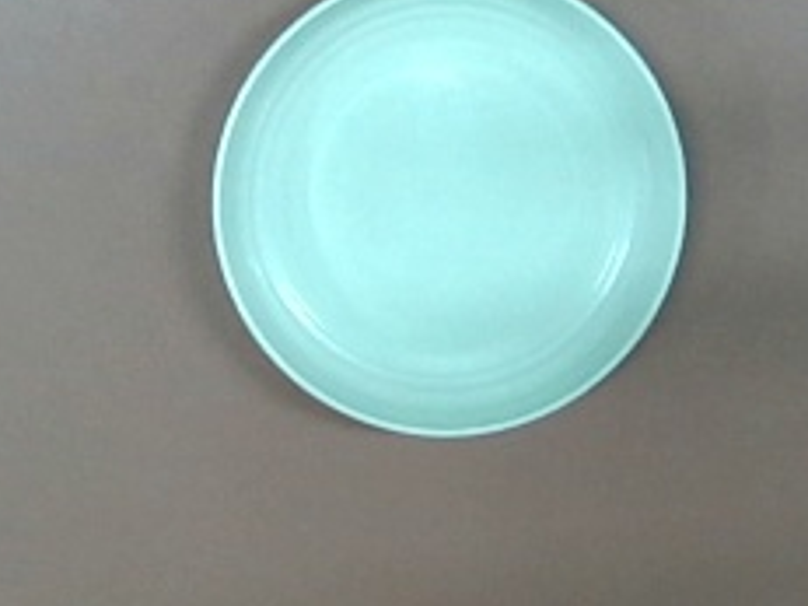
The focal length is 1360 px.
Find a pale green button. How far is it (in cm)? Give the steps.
Position in the image: (449, 176)
Endpoints: (215, 201), (683, 201)
Apparent size = 683 - 215 = 468 px
True size ≈ 17.9 cm
Distance = focal length * true size / apparent size = 1360 * 17.9 / 468 = 52.0 cm
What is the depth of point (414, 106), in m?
0.529
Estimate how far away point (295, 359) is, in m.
0.532
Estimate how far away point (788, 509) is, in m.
0.553
